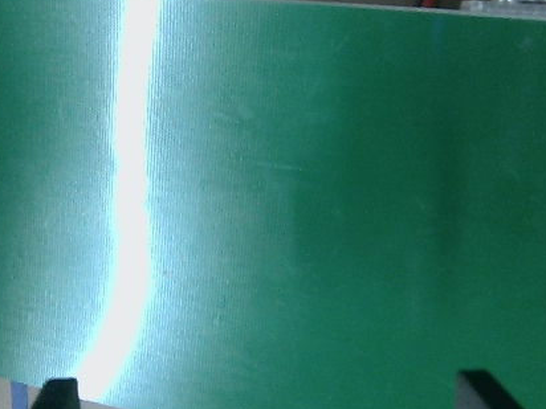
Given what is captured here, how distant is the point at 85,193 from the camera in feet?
0.706

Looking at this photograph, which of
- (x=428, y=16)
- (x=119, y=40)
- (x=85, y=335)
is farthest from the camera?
(x=85, y=335)

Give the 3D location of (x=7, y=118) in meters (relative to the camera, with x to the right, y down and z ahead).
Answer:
(-0.097, -0.031, 0.216)

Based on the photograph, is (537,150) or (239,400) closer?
(537,150)

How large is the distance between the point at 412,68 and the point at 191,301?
107 millimetres

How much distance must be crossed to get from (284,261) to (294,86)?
5.7 cm

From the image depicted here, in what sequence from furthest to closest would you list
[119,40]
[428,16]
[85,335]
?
[85,335] > [119,40] > [428,16]

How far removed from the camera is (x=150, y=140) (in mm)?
206

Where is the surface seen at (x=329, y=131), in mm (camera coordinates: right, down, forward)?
(18, -23, 193)

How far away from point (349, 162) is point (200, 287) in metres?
0.067

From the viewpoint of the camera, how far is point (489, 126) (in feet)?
0.600

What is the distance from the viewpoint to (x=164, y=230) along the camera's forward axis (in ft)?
0.695

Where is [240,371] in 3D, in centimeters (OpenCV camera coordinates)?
(-1.1, 5.7, 21.6)

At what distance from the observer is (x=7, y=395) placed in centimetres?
33.0

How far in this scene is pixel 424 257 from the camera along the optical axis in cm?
19.5

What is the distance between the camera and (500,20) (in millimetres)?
175

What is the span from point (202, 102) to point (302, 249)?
0.058m

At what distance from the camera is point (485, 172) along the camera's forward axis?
7.33 inches

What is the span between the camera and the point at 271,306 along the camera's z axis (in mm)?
209

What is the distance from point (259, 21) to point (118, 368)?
0.134 meters

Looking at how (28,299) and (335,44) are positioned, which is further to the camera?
(28,299)

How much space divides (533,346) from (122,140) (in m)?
0.145

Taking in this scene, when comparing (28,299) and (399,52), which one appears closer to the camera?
(399,52)
